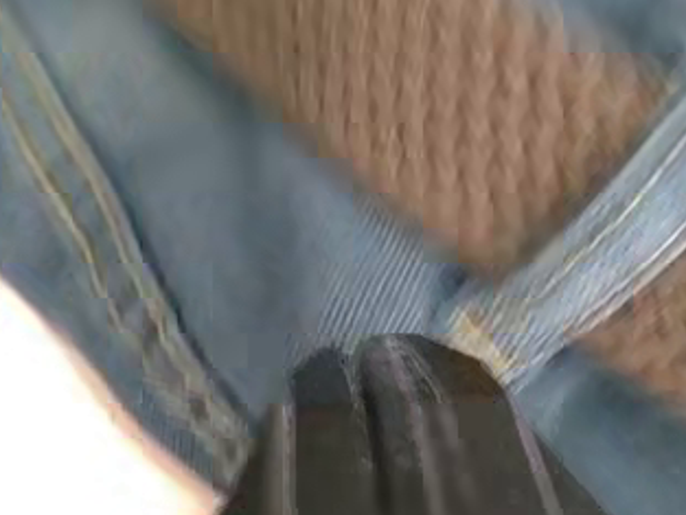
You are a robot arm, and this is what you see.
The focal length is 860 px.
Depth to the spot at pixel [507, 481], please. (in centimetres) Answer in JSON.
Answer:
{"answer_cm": 6.6}
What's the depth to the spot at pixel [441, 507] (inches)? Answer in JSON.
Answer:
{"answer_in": 2.5}
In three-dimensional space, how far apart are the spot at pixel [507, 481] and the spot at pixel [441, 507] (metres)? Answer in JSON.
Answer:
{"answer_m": 0.006}
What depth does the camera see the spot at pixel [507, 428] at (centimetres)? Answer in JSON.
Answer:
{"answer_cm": 7.1}
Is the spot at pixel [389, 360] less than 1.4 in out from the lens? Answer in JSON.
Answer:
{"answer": false}
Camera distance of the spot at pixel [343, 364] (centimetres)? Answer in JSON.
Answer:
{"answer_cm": 7.9}
